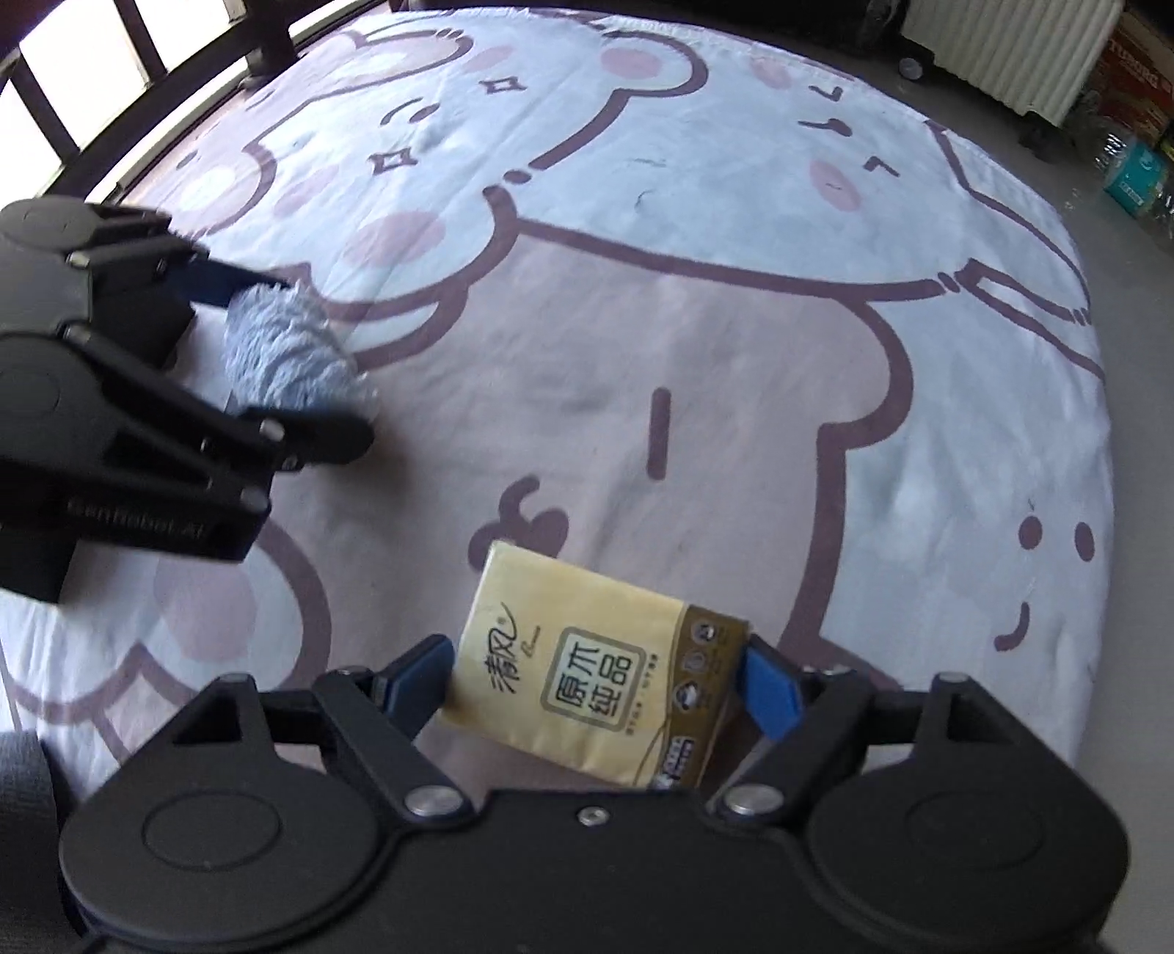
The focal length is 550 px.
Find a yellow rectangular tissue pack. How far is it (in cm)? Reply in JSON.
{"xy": [593, 674], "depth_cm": 12.2}
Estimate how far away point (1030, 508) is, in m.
0.182
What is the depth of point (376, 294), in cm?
20.8
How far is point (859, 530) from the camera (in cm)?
17.7
